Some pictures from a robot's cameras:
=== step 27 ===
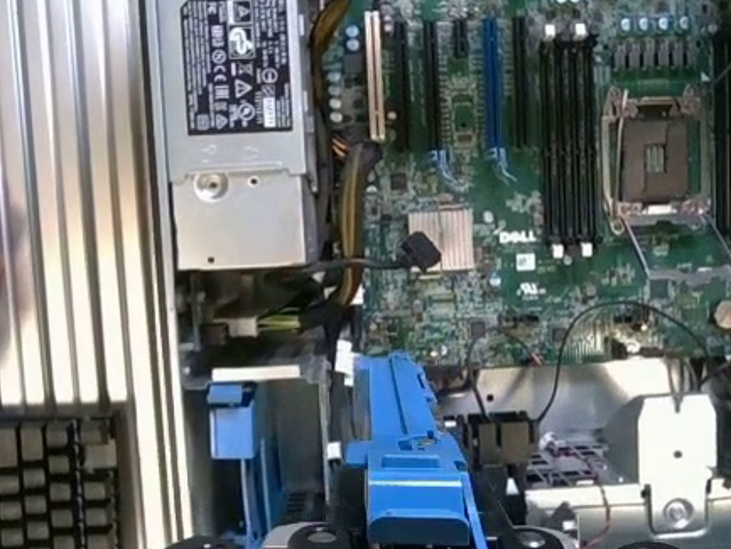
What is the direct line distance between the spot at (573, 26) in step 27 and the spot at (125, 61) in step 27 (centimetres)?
Best guess: 31.7 centimeters.

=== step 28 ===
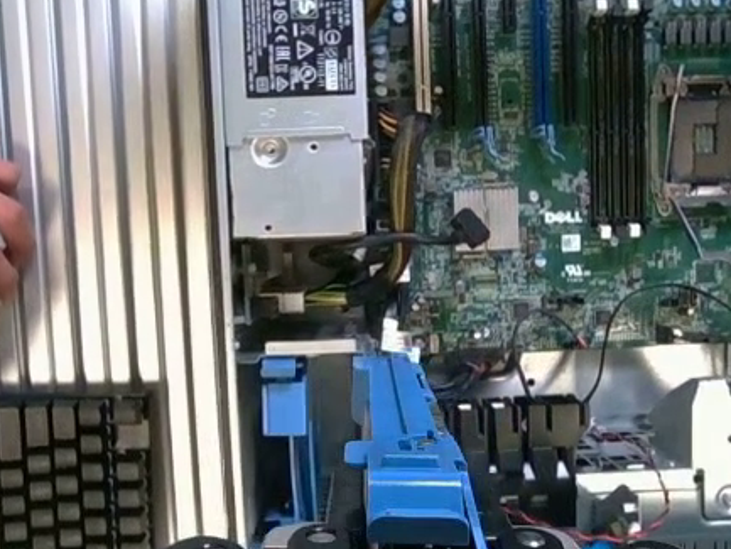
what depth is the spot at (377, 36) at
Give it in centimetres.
Somewhere near 45.8 centimeters.

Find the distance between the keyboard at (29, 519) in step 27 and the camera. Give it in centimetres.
Somewhere near 46.5 centimeters.

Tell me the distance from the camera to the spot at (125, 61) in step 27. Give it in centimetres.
I'd say 48.6 centimeters.

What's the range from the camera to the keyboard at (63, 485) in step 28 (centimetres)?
Around 45.0 centimeters.

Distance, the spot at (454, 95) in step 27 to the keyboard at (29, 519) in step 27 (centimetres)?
Around 42.9 centimeters.

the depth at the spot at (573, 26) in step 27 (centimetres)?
Somewhere near 45.9 centimeters.

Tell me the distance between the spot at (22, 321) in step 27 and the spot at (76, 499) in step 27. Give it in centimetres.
Approximately 13.8 centimeters.

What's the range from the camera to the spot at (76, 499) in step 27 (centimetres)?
About 46.4 centimeters from the camera.

